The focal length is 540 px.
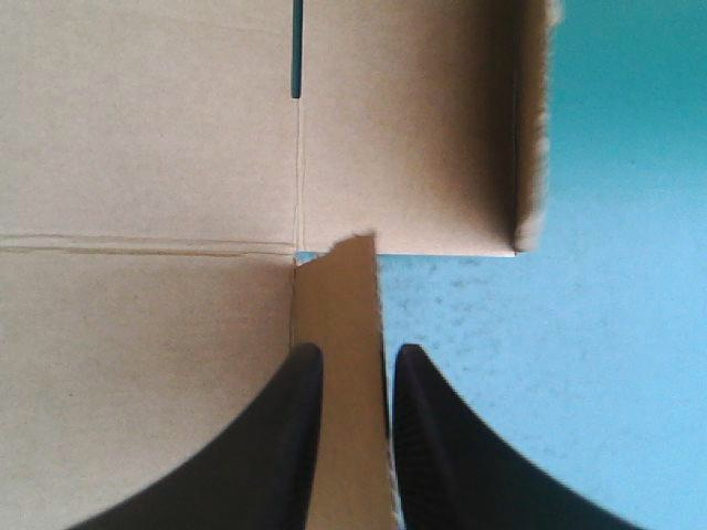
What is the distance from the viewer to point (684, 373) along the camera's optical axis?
28.2 cm

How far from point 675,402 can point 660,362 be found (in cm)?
2.4

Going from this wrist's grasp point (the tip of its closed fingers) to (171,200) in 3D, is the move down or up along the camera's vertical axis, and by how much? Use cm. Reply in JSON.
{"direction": "up", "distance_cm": 4.7}

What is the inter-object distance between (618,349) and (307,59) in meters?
0.197

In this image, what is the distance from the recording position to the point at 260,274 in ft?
0.698

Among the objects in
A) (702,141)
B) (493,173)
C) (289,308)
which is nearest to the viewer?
(289,308)

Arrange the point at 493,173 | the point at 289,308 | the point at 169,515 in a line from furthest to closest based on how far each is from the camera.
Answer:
the point at 493,173
the point at 289,308
the point at 169,515

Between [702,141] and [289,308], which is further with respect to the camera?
[702,141]

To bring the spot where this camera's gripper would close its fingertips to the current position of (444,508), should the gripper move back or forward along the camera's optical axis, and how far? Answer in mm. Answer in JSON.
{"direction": "back", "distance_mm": 56}

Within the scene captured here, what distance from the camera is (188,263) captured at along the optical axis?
8.03 inches

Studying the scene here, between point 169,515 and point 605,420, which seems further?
point 605,420

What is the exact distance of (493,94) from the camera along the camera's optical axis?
0.823ft

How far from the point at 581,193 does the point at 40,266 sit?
231 millimetres

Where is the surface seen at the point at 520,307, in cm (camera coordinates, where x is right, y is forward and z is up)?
(7.8, 25.3, -3.2)

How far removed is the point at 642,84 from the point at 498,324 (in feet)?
0.479

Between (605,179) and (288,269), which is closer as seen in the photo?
(288,269)

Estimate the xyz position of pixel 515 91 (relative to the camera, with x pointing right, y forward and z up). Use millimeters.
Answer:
(76, 255, 69)

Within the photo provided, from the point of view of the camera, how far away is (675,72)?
0.946ft

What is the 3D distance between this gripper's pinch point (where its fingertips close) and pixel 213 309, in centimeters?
10.0

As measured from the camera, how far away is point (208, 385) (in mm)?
205

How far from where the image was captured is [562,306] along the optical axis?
0.255 meters

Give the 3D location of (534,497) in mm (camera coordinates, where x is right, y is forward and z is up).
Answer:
(22, 66, -31)

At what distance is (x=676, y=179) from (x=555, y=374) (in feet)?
0.404

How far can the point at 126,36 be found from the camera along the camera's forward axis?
19.8cm

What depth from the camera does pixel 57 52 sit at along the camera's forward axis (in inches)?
7.52

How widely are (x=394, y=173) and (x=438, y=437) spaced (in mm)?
162

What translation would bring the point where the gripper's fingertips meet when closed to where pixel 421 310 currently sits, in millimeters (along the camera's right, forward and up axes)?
(29, 114, 1)
